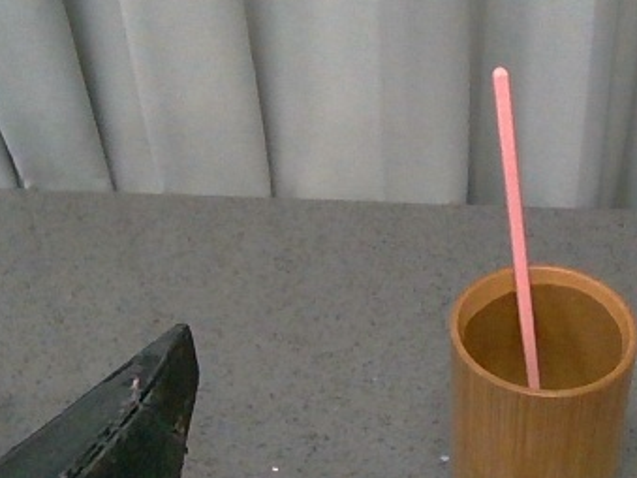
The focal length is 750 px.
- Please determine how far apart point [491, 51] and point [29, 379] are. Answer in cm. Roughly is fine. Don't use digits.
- Forty-one centimetres
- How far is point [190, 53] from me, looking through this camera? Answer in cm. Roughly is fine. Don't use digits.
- Fifty-nine centimetres
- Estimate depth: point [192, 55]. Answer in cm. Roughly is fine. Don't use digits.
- Fifty-nine centimetres
